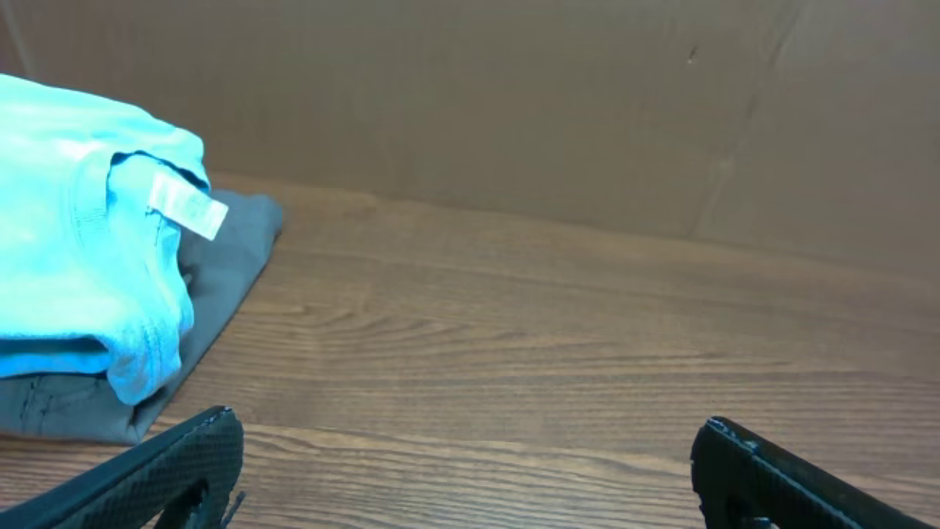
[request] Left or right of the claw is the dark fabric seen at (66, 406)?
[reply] left
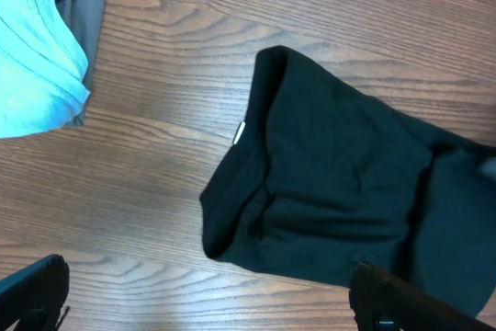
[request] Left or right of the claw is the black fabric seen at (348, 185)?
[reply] right
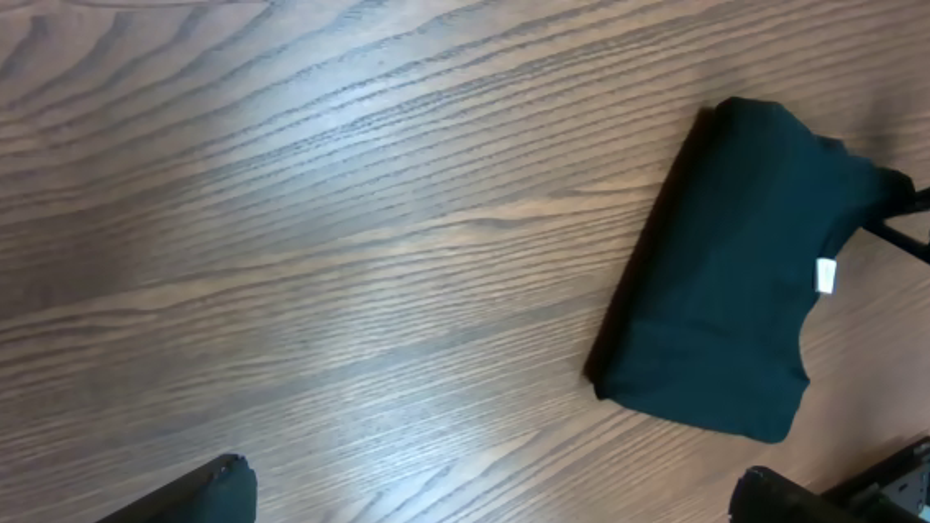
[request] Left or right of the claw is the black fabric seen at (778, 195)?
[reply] right
